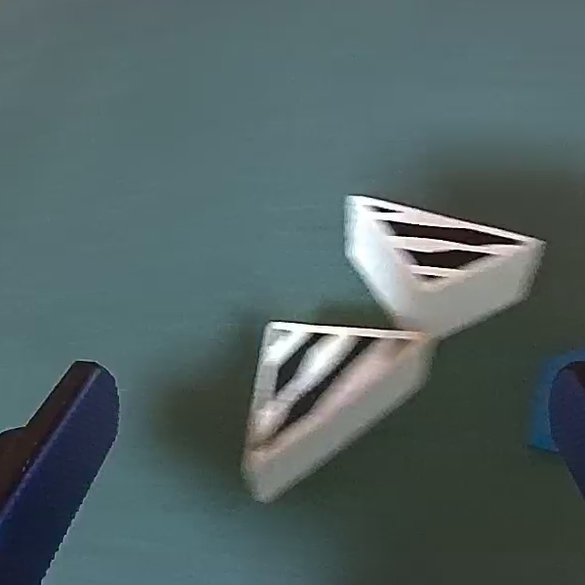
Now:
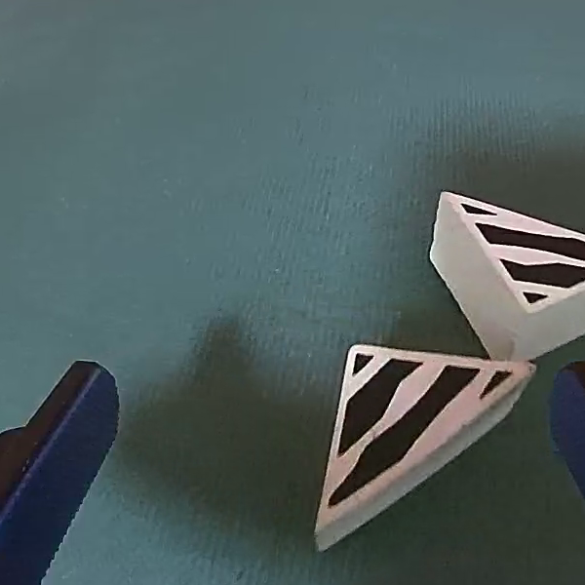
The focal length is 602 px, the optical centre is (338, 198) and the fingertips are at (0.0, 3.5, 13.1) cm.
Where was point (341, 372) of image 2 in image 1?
[260, 342]
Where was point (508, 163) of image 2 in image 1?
[423, 169]
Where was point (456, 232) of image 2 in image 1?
[361, 229]
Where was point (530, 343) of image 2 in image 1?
[433, 319]
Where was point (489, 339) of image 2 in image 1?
[397, 318]
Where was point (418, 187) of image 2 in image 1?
[339, 194]
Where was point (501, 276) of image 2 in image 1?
[401, 262]
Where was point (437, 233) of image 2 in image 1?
[346, 231]
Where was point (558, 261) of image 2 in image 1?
[456, 248]
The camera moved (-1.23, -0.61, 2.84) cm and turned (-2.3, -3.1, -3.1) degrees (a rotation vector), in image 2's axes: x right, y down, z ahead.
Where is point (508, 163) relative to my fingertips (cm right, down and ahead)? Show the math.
Same point in image 1: (423, 169)
Lens distortion: too large to triangulate
Depth by eye ≈ 20.7 cm
Right of the camera ≈ 6.0 cm
Down from the camera ≈ -1.2 cm
From the fingertips = (right, down, depth) − fingertips = (6.0, -1.2, 20.7) − (0.0, 3.5, 13.1) = (6.0, -4.7, 7.6) cm
Between the fingers? no
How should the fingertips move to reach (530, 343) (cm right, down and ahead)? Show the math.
Same point in image 1: (433, 319)
Lens distortion: too large to triangulate
Depth by eye ≈ 14.6 cm
Right of the camera ≈ 4.9 cm
Down from the camera ≈ 3.7 cm
From the fingertips = (right, down, depth) − fingertips = (4.9, 3.7, 14.6) − (0.0, 3.5, 13.1) = (4.9, 0.2, 1.5) cm
Between the fingers? maybe
